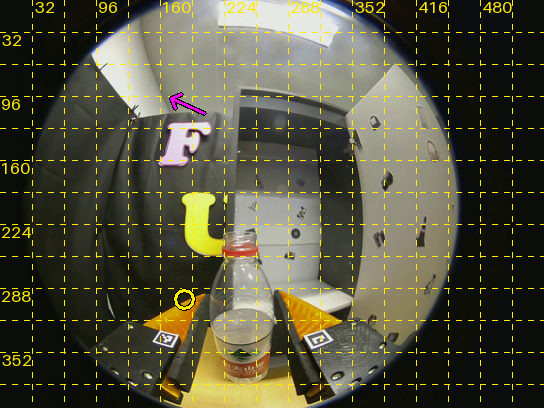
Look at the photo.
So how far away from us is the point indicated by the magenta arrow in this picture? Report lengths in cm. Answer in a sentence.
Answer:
It's roughly 198.4 centimeters from the lens.
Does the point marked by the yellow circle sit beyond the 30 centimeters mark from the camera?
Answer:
yep
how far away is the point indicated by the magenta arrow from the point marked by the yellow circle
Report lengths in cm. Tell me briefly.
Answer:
Approximately 290.9 centimeters.
